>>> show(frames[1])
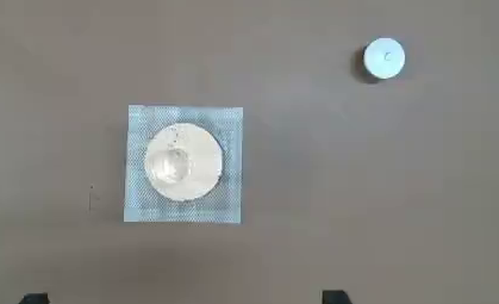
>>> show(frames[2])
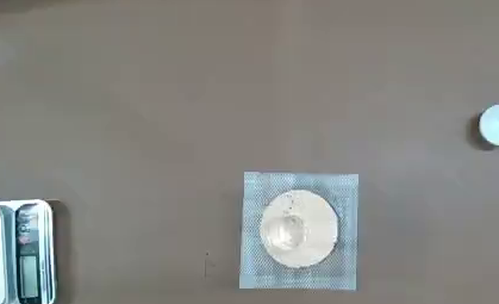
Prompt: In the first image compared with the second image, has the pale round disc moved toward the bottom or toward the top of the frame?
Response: Toward the top.

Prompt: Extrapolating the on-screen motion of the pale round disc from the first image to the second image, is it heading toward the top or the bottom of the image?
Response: The bottom.

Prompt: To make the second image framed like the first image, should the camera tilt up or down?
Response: Down.

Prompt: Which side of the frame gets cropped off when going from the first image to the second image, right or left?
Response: Right.

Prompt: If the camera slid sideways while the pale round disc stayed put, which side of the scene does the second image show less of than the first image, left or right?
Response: Right.

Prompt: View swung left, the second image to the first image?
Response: No.

